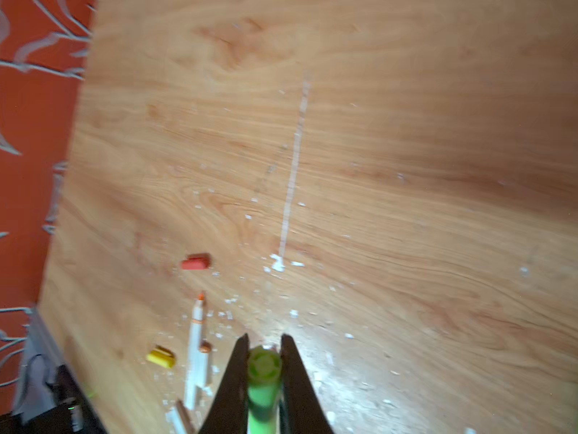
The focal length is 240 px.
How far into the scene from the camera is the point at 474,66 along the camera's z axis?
180mm

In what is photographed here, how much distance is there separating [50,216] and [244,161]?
0.58 meters

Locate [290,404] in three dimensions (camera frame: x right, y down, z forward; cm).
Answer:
(0.0, 4.6, 6.5)

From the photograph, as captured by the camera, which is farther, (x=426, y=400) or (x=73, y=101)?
(x=73, y=101)

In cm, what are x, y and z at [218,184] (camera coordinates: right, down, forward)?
(-8.5, -3.6, 28.0)

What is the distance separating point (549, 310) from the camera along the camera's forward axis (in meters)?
0.16

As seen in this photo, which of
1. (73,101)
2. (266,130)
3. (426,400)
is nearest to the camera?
(426,400)

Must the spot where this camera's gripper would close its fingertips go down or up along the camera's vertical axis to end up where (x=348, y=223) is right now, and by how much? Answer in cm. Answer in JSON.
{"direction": "up", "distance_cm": 4.3}

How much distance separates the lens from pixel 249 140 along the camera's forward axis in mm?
263

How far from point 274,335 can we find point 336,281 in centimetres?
8.2

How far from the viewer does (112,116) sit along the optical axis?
403mm

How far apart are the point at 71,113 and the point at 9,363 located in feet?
1.93

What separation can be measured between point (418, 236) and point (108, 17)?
631 millimetres

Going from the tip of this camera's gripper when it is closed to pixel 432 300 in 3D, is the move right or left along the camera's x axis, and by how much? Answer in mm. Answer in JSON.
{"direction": "right", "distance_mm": 111}

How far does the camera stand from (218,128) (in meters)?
0.28

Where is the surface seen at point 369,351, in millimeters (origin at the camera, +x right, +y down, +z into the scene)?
(61, 99, 201)

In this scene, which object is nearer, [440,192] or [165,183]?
[440,192]

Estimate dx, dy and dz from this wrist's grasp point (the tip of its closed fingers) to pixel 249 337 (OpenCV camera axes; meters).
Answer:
(-0.031, 0.068, 0.155)

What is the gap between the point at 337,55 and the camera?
22.3 centimetres

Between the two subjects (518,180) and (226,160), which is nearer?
(518,180)

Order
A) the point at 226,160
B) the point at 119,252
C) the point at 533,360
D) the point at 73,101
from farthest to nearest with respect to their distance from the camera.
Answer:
the point at 73,101 > the point at 119,252 > the point at 226,160 > the point at 533,360

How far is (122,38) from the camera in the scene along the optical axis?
1.319 feet

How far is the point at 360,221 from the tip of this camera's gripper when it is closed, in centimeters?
14.0

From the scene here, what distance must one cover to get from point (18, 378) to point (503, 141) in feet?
3.29

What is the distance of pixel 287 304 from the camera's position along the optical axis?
0.765 ft

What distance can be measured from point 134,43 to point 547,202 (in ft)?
1.77

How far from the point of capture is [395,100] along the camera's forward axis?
0.20 metres
